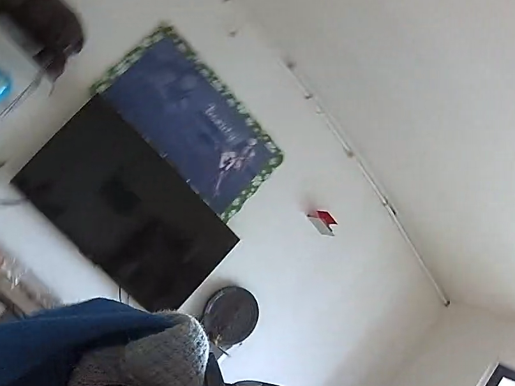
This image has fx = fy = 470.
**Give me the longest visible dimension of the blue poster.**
Approximately 1.14 m

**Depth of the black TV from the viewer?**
Approximately 2.61 m

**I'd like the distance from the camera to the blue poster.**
Approximately 2.70 m

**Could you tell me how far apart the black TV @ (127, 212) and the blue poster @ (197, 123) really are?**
Approximately 0.67 m

